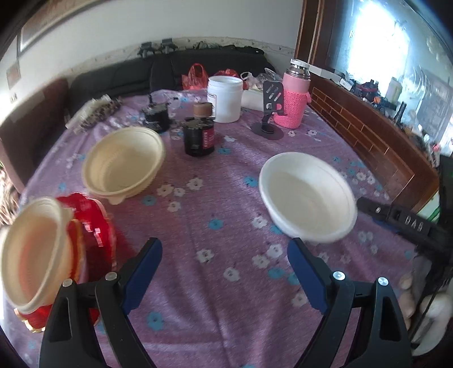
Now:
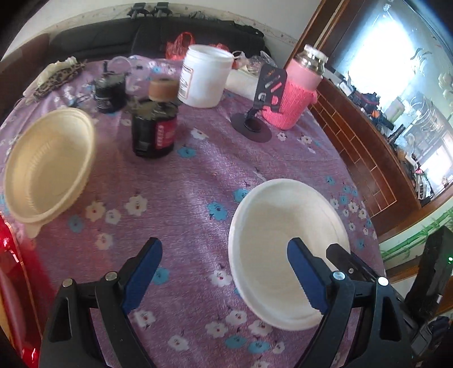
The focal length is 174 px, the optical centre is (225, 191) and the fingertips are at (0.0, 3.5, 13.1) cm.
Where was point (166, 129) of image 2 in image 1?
[209, 135]
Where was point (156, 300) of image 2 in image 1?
[214, 240]
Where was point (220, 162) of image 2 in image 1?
[248, 154]
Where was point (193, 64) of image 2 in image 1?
[215, 91]
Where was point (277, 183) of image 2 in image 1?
[286, 154]
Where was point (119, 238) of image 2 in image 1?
[185, 203]
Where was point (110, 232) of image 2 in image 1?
[178, 200]
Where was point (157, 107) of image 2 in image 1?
[200, 121]
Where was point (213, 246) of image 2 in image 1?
[251, 202]
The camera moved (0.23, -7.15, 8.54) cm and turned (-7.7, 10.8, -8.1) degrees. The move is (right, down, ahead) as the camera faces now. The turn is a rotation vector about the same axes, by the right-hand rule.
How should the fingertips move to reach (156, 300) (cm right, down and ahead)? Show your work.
In image 1: (214, 240)
Lens distortion: too large to triangulate
Estimated depth ≈ 12.8 cm
Right of the camera ≈ -6.3 cm
Down from the camera ≈ 10.0 cm
From the fingertips = (right, down, depth) − fingertips = (-6.3, 10.0, 12.8) − (0.0, 3.5, 13.1) = (-6.3, 6.5, -0.3) cm
Between the fingers? no
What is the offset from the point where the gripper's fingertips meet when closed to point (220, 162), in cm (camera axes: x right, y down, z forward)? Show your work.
In image 1: (248, 154)
Lens distortion: small
Without the rotation = (248, 154) rotated by (7.7, -10.8, 8.1) degrees = (222, 131)
Shift in y = 131 − 162 = -31 px
Pixels from centre = 131 − 191 = -60 px
Depth = (focal length × move down − pixels from centre × move ahead) / shift = (174 × (-7.15) − (-60) × 8.54) / (-31) = (-1244.1 − (-512.4)) / (-31) = -731.7 / (-31) = 23.6 cm
Right of the camera = (x − centre x) × depth / focal length = (220 − 225) × 23.6 / 174 = -0.7 cm
Down from the camera = (y − centre y) × depth / focal length = (162 − 191) × 23.6 / 174 = -3.9 cm
From the fingertips = (right, down, depth) − fingertips = (-0.7, -3.9, 23.6) − (0.0, 3.5, 13.1) = (-0.7, -7.4, 10.5) cm
Between the fingers? no
